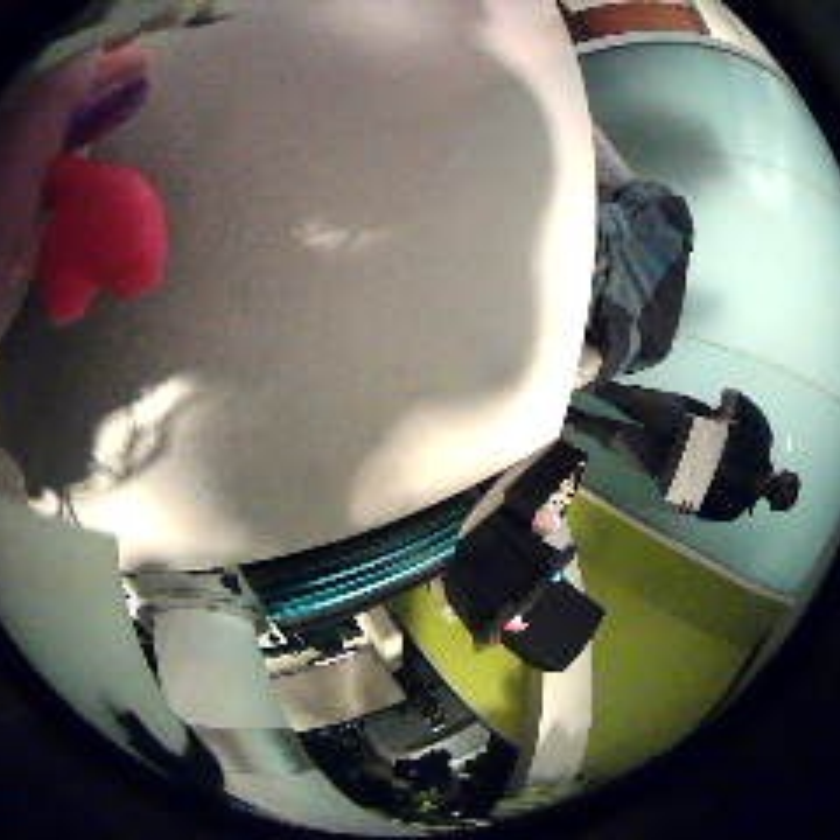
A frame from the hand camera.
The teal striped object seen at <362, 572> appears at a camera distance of 8.5 inches.
